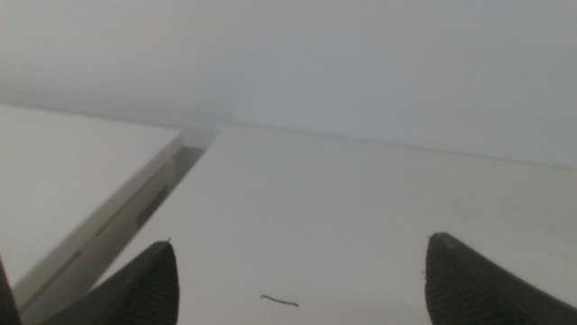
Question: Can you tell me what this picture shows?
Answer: Two dark gripper fingers reach over a plain pale surface with a short, thin dark strand on it, with a pale raised slab to the left and a pale wall behind.

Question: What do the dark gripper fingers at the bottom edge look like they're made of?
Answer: Black rubber or plastic

Question: nearer the camera? point [220, 140] or point [315, 200]
Answer: point [315, 200]

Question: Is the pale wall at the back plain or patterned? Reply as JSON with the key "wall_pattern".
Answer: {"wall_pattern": "plain"}

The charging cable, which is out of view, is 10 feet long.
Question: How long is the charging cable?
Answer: The charging cable is 10 feet long.

Question: How far away from the viewer does the thin dark squiggle at [282, 301] sit, in cm?
Answer: 34.3

